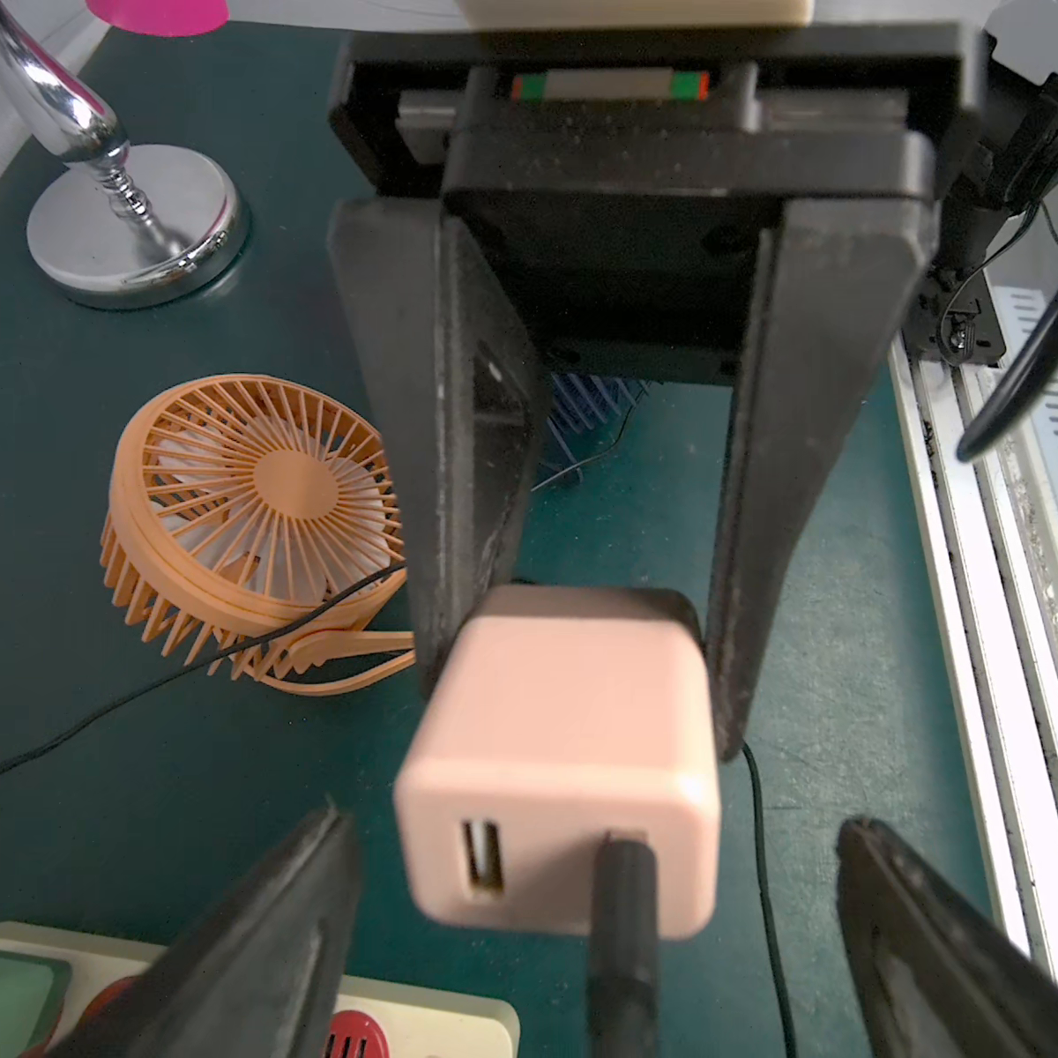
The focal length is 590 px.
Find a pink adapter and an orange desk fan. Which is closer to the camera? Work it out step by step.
Pink adapter: at (566, 733), depth ≈ 7.7 cm
Orange desk fan: at (257, 521), depth ≈ 25.3 cm
Compare the depths: 7.7 < 25.3
Closer to the camera: pink adapter
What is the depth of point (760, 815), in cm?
30.2
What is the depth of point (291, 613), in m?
0.24
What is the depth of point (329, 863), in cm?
8.5
